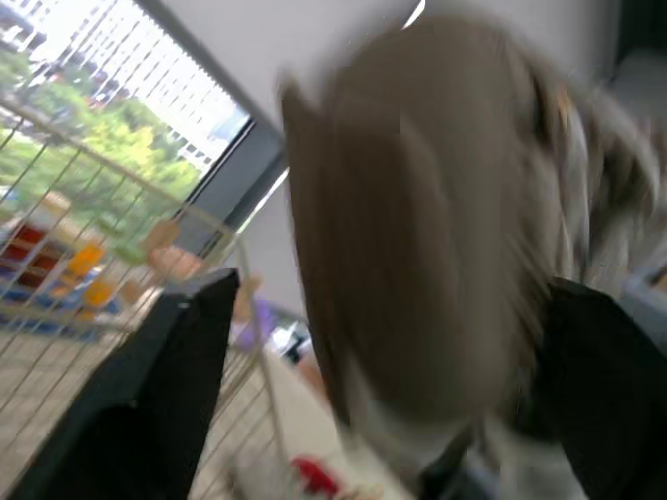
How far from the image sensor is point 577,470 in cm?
7.4

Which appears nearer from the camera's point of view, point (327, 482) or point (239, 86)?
point (327, 482)

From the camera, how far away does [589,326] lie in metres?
0.071

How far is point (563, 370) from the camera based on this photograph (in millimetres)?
74

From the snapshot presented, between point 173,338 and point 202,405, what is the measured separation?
1.8cm

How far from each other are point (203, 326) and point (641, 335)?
0.251 feet

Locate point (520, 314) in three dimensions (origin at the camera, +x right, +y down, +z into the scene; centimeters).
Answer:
(3.5, 1.2, 7.8)

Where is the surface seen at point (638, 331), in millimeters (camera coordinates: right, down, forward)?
(51, 14, 69)

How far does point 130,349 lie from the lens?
0.065 meters

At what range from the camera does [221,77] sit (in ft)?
2.705

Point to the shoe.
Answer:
(416, 239)

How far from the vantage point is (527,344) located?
0.258ft

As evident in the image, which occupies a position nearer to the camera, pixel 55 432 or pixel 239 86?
pixel 55 432

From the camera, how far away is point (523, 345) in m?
0.078

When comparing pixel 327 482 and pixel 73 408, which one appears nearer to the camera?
pixel 73 408

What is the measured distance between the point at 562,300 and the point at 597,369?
0.013m

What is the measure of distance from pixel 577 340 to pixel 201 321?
0.223 feet

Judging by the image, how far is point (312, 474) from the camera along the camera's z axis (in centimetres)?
44.3
